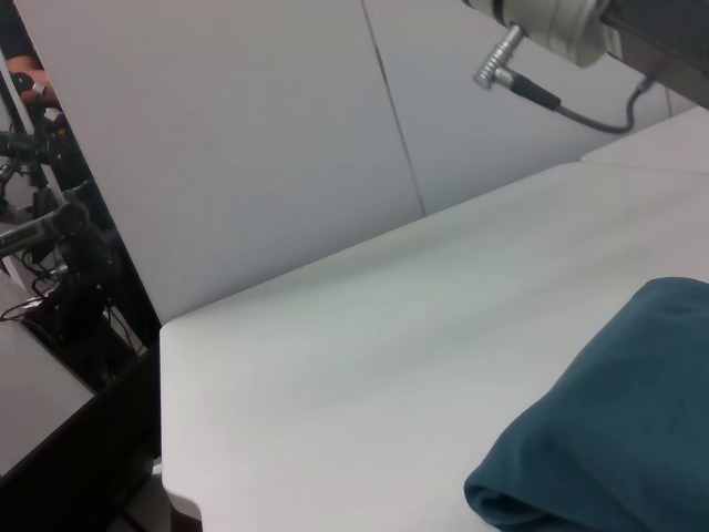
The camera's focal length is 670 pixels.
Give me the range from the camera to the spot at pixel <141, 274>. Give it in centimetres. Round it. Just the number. 86
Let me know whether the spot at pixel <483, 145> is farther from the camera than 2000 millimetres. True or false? false
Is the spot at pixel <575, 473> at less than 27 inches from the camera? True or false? true
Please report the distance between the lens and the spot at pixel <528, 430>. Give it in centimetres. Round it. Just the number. 30
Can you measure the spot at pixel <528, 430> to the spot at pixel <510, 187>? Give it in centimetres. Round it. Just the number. 66
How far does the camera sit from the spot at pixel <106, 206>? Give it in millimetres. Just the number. 829
